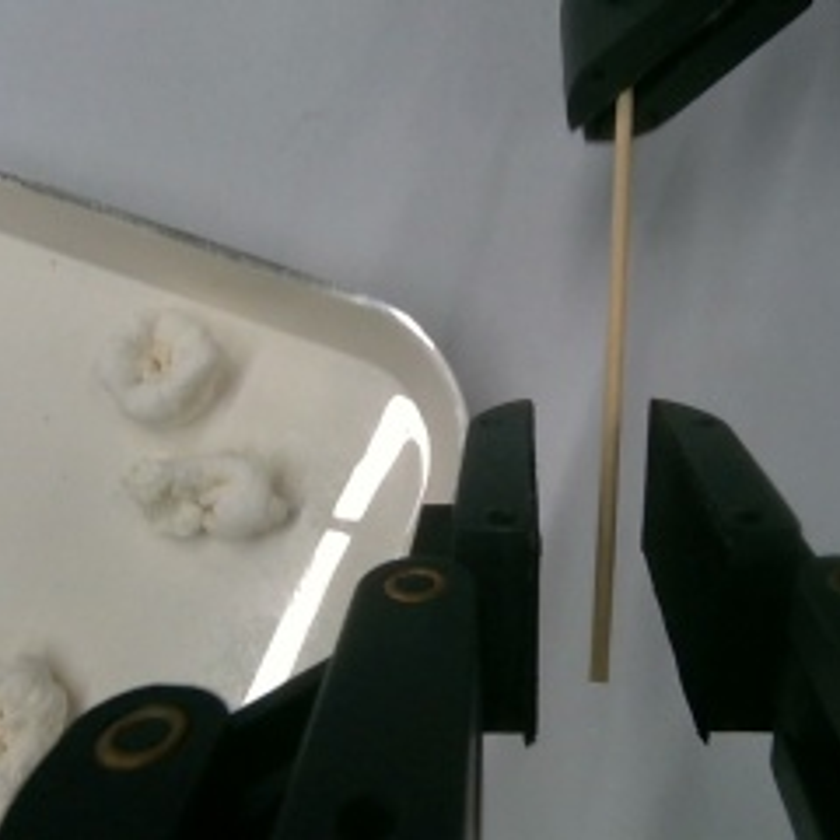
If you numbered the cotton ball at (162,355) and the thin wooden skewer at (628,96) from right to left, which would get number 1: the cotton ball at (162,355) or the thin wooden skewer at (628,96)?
The thin wooden skewer.
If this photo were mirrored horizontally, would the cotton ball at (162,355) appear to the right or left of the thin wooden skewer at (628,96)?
Right.
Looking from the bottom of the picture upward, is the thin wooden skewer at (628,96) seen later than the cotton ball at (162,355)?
Yes.
